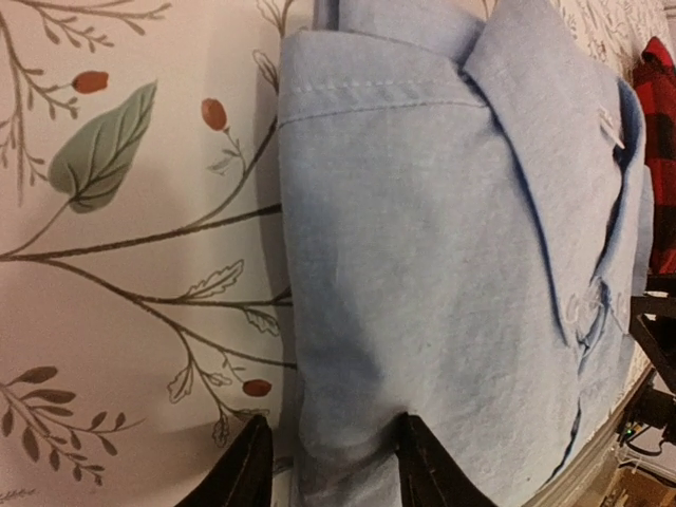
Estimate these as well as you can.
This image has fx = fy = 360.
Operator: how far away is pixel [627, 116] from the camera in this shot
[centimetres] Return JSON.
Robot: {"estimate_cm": 14.1}
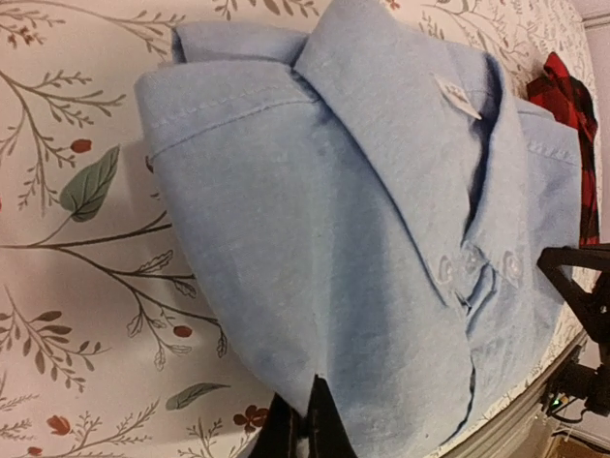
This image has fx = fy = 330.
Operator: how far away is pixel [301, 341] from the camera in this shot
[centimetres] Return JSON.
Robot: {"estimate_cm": 9.1}
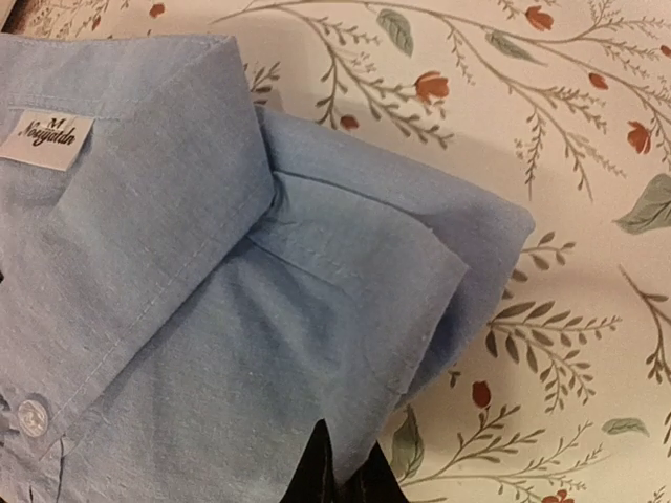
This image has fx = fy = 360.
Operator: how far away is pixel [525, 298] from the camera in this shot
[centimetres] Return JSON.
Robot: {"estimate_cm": 10.0}
